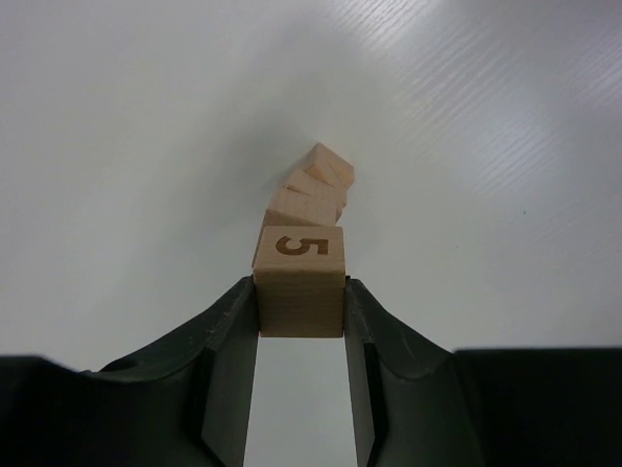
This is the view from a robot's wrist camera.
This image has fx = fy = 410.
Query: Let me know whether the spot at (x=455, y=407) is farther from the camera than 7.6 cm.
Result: No
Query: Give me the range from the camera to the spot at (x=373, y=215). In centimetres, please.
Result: The z-distance from the camera to the spot at (x=373, y=215) is 29.2 cm.
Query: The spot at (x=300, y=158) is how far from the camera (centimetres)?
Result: The distance between the lens and the spot at (x=300, y=158) is 27.8 cm.
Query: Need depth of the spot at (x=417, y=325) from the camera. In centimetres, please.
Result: The spot at (x=417, y=325) lies at roughly 32.8 cm from the camera.
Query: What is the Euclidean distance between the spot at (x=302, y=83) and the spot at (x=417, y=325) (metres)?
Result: Straight-line distance, the spot at (x=302, y=83) to the spot at (x=417, y=325): 0.205 m.
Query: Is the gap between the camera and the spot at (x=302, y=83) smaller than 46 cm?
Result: Yes
